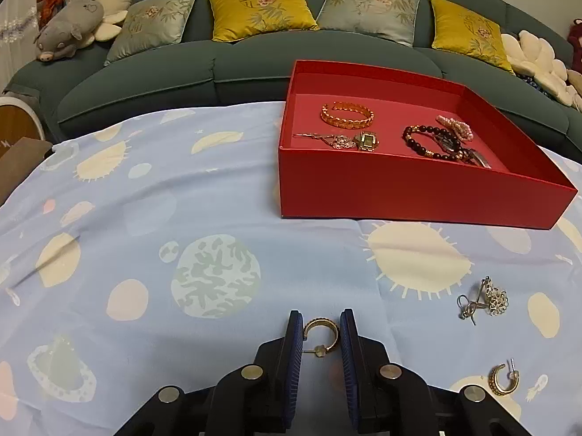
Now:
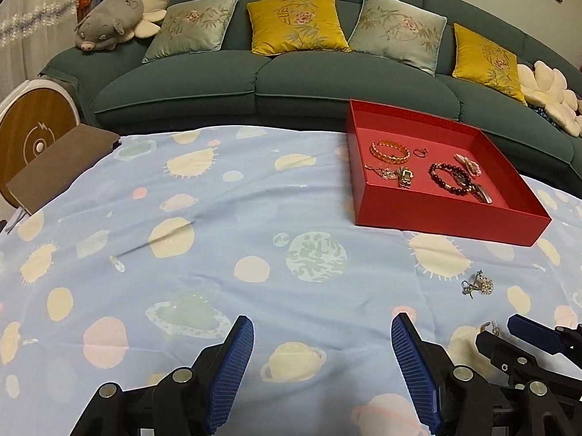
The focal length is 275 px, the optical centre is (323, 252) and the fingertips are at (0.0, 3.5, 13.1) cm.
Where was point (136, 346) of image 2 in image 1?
[23, 399]
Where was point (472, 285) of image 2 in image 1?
[475, 303]
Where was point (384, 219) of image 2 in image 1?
[324, 205]
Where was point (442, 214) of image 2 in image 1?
[420, 188]
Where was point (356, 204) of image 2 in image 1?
[283, 186]
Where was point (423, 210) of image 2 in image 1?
[388, 185]
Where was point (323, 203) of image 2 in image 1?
[240, 191]
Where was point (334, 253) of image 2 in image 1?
[241, 267]
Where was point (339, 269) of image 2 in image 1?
[246, 295]
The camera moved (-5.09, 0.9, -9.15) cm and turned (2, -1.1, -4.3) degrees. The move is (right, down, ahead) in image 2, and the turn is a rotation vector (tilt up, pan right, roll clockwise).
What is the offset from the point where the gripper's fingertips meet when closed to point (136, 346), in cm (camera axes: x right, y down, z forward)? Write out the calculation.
In image 1: (23, 399)
Lens distortion: too large to triangulate
Estimated depth ≈ 15.6 cm
Right of the camera ≈ -13.5 cm
Down from the camera ≈ 6.8 cm
From the fingertips = (right, down, depth) - fingertips = (-13.5, 6.8, 15.6) - (0.0, 3.5, 13.1) = (-13.5, 3.3, 2.5) cm
Between the fingers? no
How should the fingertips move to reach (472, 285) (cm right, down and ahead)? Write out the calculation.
In image 1: (475, 303)
Lens distortion: large, but it has little effect on this depth
Without the rotation = (475, 303) rotated by (-2, 1.1, 4.3) degrees = (478, 325)
Parallax in y = 325 - 285 = 40 px
Pixels from centre = 325 - 252 = 73 px
Depth = (focal length · move down - pixels from centre · move ahead) / parallax = (275 · 0.9 - 73 · (-9.15)) / 40 = (247.5 - (-667.95)) / 40 = 915.45 / 40 = 22.9 cm
Right of the camera ≈ 13.9 cm
Down from the camera ≈ 3.1 cm
From the fingertips = (right, down, depth) - fingertips = (13.9, 3.1, 22.9) - (0.0, 3.5, 13.1) = (13.9, -0.4, 9.8) cm
Between the fingers? no
